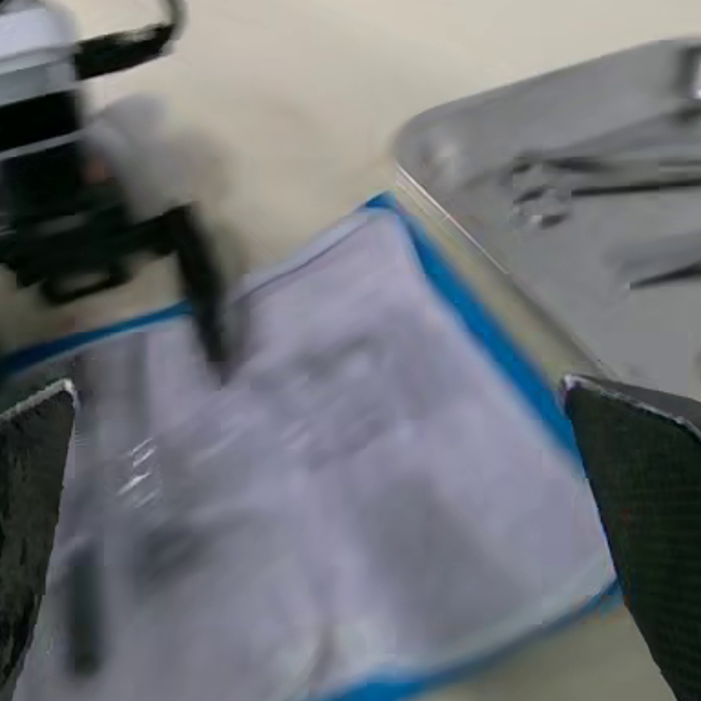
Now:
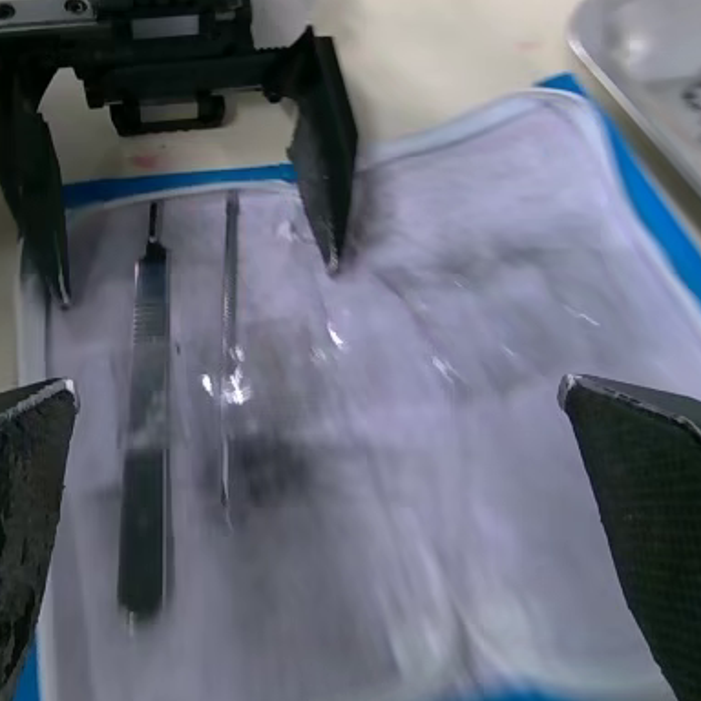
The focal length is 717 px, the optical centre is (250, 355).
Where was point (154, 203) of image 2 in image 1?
[76, 357]
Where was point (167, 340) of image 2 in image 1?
[93, 461]
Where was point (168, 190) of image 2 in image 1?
[86, 344]
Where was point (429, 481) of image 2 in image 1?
[298, 533]
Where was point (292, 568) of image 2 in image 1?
[199, 618]
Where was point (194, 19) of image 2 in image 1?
[80, 214]
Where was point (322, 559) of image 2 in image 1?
[221, 607]
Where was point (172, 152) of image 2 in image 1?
[89, 311]
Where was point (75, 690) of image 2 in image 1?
out of view
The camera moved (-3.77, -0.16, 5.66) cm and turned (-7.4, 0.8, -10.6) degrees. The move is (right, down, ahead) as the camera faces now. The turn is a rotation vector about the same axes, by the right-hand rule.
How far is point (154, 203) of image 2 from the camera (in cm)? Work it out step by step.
In image 1: (76, 357)
Lens distortion: small
Corrected for the turn = (76, 357) rotated by (7.4, -0.8, 10.6) degrees = (75, 231)
Parallax in x = 75 - 154 = -79 px
Pixels from centre = 75 - 250 = -175 px
Depth = (focal length * move right - pixels from centre * move ahead) / parallax = (717 * (-3.77) - (-175) * 5.66) / (-79) = (-2703.09 - (-990.5)) / (-79) = -1712.59 / (-79) = 21.7 cm
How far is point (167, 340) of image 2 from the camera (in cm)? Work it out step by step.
In image 1: (93, 461)
Lens distortion: small
Corrected for the turn = (93, 461) rotated by (7.4, -0.8, 10.6) degrees = (76, 337)
Parallax in x = 76 - 167 = -91 px
Pixels from centre = 76 - 250 = -174 px
Depth = (focal length * move right - pixels from centre * move ahead) / parallax = (717 * (-3.77) - (-174) * 5.66) / (-91) = (-2703.09 - (-984.84)) / (-91) = -1718.25 / (-91) = 18.9 cm
